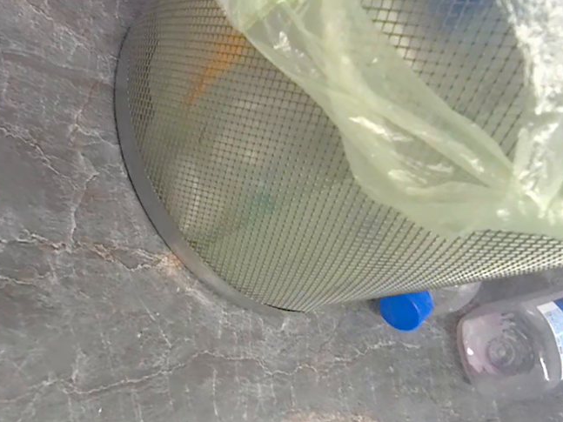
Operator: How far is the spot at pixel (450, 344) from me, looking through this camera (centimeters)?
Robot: 47.4
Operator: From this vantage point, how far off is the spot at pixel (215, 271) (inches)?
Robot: 12.3
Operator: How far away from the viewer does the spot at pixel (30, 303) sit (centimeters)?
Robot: 25.4
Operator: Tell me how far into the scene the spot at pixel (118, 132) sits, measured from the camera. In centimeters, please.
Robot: 31.3
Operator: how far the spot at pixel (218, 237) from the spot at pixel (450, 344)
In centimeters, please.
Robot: 25.6
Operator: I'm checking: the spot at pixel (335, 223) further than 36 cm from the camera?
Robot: nope
